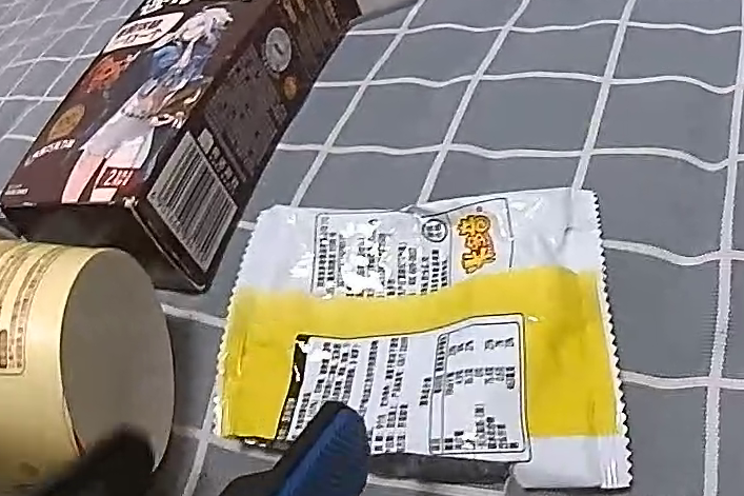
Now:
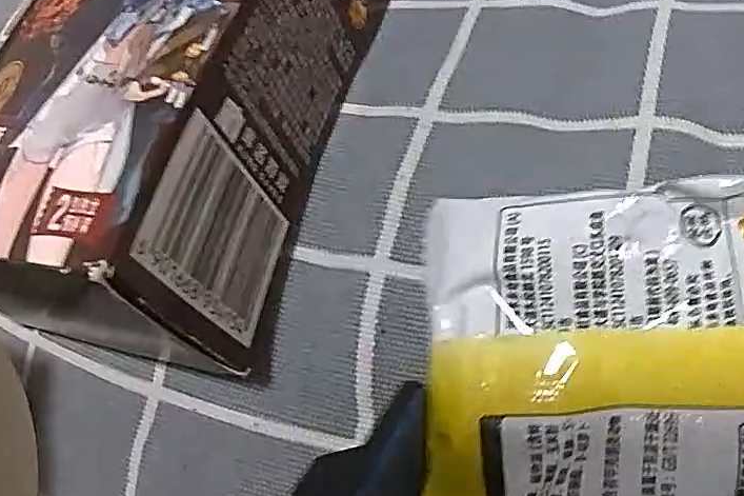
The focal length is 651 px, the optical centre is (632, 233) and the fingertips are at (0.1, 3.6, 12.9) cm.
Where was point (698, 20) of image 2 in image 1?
[495, 85]
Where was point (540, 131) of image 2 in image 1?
[387, 155]
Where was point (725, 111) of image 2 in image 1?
[496, 138]
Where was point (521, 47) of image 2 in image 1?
[385, 108]
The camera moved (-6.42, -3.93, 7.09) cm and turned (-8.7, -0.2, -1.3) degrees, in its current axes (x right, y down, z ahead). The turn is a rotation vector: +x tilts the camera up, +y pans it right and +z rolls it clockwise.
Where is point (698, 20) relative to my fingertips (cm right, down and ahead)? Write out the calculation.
In image 1: (495, 85)
Lens distortion: small
Without the rotation = (495, 85) rotated by (8.7, 0.2, 1.3) degrees = (496, -27)
Parallax in x = 496 - 698 = -202 px
Pixels from centre = 496 - 632 = -136 px
Depth = (focal length × move right - pixels from centre × move ahead) / parallax = (651 × (-6.42) - (-136) × 7.09) / (-202) = (-4179.42 - (-964.24)) / (-202) = -3215.18 / (-202) = 15.9 cm
Right of the camera ≈ 1.7 cm
Down from the camera ≈ -5.4 cm
Offset = (right, down, depth) - fingertips = (1.7, -5.4, 15.9) - (0.1, 3.6, 12.9) = (1.6, -9.0, 3.0) cm
Between the fingers? no
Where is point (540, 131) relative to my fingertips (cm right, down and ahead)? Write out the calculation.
In image 1: (387, 155)
Lens distortion: too large to triangulate
Depth ≈ 13.7 cm
Right of the camera = (x - centre x) × depth / focal length = (540 - 632) × 13.7 / 651 = -1.9 cm
Down from the camera = (y - centre y) × depth / focal length = (131 - 233) × 13.7 / 651 = -2.1 cm
Offset = (right, down, depth) - fingertips = (-1.9, -2.1, 13.7) - (0.1, 3.6, 12.9) = (-2.0, -5.7, 0.8) cm
Between the fingers? no
